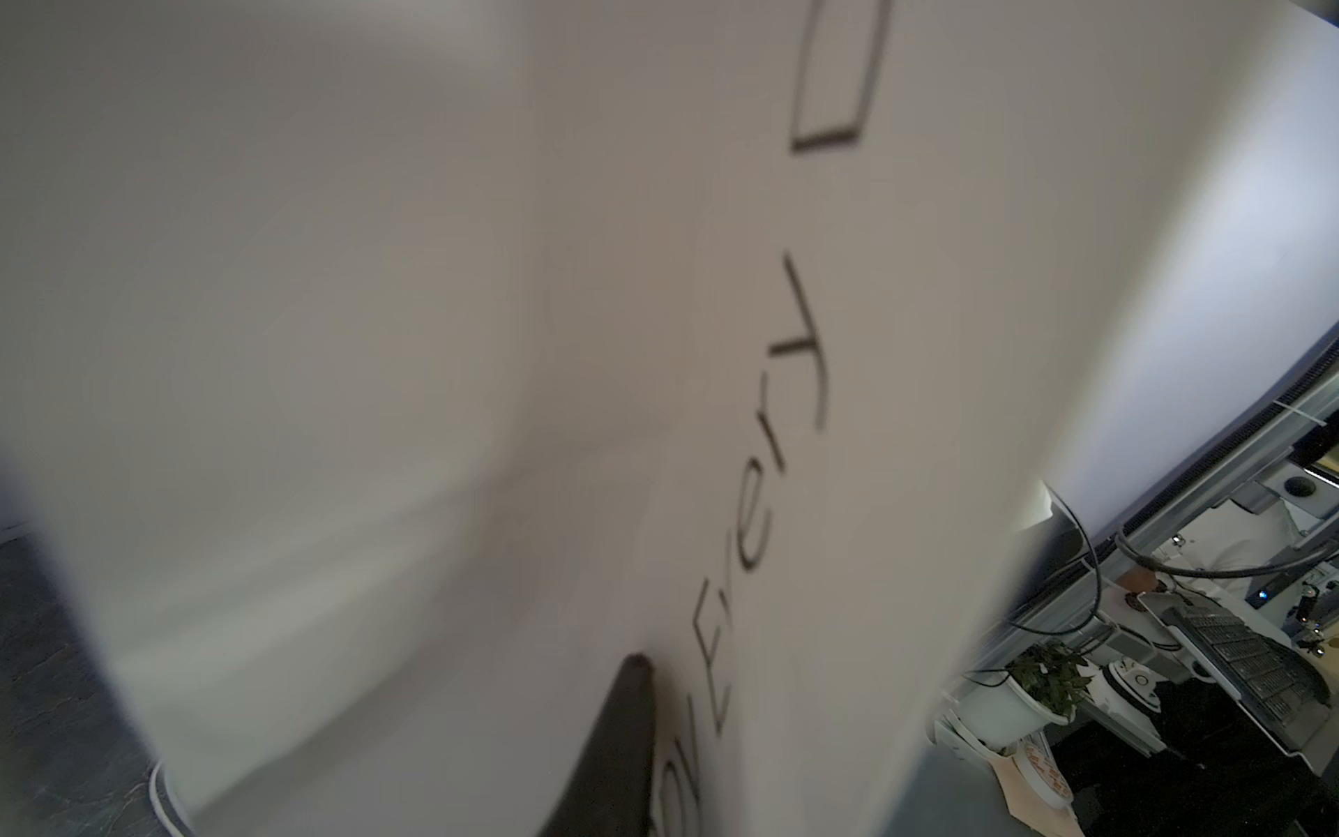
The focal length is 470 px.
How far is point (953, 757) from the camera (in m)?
0.760
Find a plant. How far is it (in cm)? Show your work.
Pixel: (1043, 669)
Edge pixels: (1033, 697), (1075, 654)
Size in pixels = √((1075 − 1033)² + (697 − 654)²) = 60 px
Real size ≈ 9.0 cm
Distance = focal length × real size / size in pixels = 470 × 9.0 / 60 = 70.5 cm
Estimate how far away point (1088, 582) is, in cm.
66.3
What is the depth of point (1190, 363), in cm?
57.8
